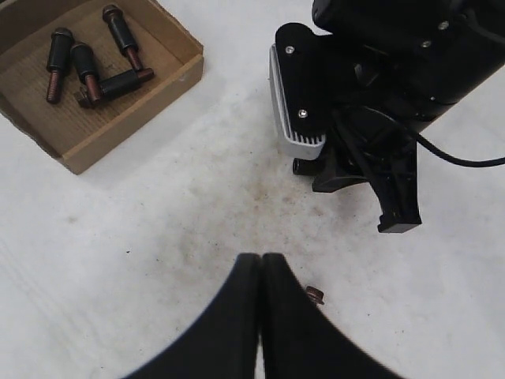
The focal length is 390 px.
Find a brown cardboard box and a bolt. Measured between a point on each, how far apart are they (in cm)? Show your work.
Brown cardboard box: pixel (76, 134), depth ≈ 35.3 cm
Bolt: pixel (58, 61), depth ≈ 35.9 cm
Difference across the image ≈ 7.0 cm
Depth difference = 35.9 - 35.3 = 0.6 cm
Total distance = √(difference across the image² + depth difference²) = √(7.0² + 0.6²) = 7.0 cm
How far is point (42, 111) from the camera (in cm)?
35.6
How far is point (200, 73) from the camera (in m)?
0.38
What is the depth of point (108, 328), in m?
0.30
